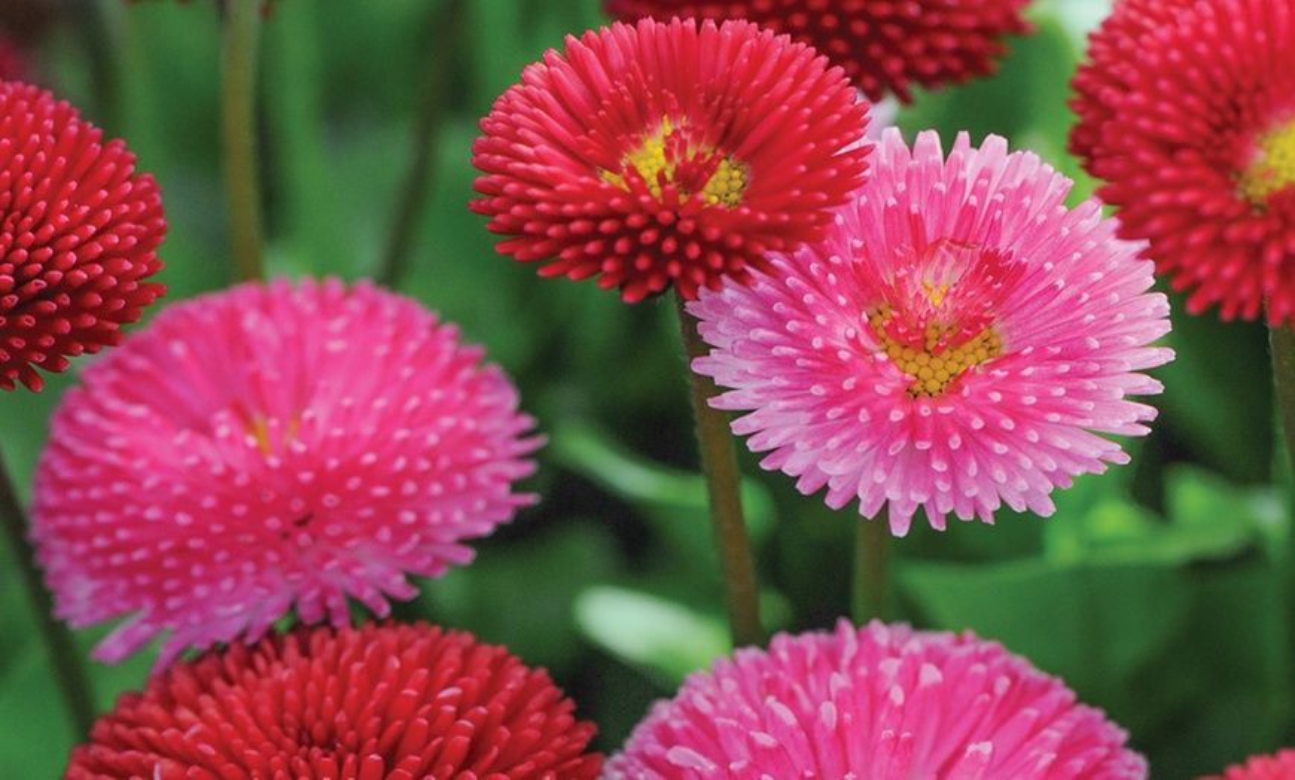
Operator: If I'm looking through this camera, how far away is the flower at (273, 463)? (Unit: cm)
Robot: 21.5 cm
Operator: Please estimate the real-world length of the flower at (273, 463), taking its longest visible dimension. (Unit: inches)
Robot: 1.9 in
